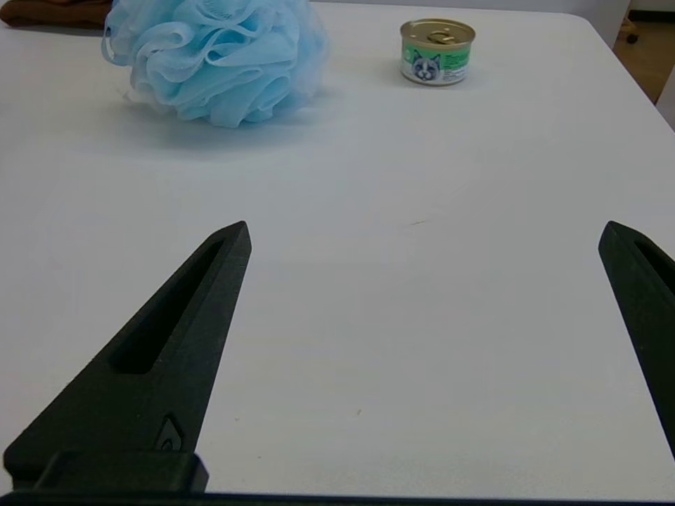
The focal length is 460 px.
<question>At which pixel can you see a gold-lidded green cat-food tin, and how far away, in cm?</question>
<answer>(436, 50), 43.9 cm</answer>
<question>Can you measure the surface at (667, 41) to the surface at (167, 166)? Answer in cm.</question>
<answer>303.4</answer>
